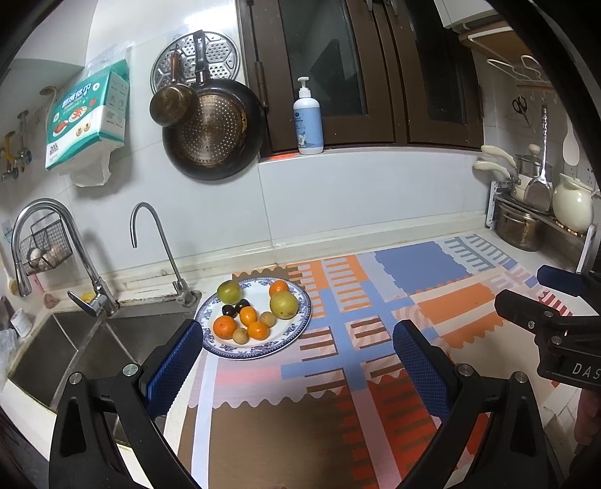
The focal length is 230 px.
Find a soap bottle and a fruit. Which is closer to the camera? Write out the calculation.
Soap bottle: at (307, 113), depth ≈ 43.5 cm
Fruit: at (282, 304), depth ≈ 37.6 cm
Comparison: 37.6 < 43.5
Closer to the camera: fruit
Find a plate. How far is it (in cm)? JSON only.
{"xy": [255, 289], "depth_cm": 47.9}
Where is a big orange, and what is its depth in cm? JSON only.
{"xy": [224, 326], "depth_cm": 35.4}
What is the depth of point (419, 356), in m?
0.078
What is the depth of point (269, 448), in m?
0.197
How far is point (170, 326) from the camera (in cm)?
43.5
